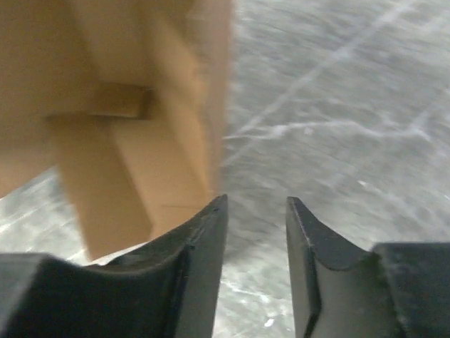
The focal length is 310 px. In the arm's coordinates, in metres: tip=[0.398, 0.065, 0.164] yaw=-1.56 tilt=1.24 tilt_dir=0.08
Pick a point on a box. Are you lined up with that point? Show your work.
Box: at (94, 70)
Where the gripper would land if lowered vertically: (295, 242)
Offset right in the picture ~ -0.204 m
Offset up in the picture ~ 0.176 m
Picture right, in the arm's axes = (cos(yaw), sin(yaw)) = (cos(-1.56), sin(-1.56)) = (0.011, -1.000)
Picture up, in the arm's axes = (-sin(yaw), cos(yaw)) = (1.000, 0.011)
Move = offset right * picture right + offset up * picture up = -0.204 * (0.011, -1.000) + 0.176 * (1.000, 0.011) = (0.174, 0.206) m
New position = tip + move = (0.398, 0.065) + (0.174, 0.206) = (0.572, 0.271) m
Length of the move = sqrt(0.174**2 + 0.206**2) = 0.270 m
Lined up (within 0.02 m)? 0.270 >= 0.02, so no
